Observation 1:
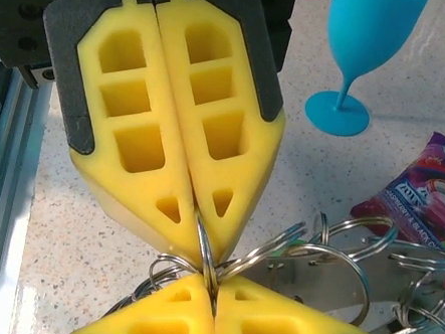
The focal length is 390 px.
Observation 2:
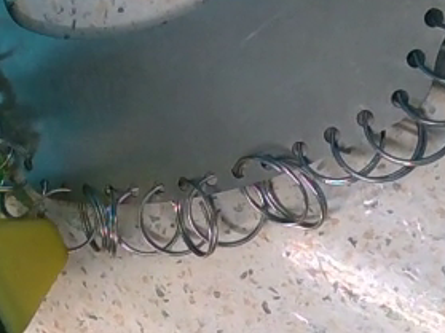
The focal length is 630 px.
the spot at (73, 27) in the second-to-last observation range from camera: 9 centimeters
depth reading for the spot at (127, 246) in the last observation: 21 centimeters
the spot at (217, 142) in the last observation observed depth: 18 centimeters
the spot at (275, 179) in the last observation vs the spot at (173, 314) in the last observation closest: the spot at (275, 179) in the last observation
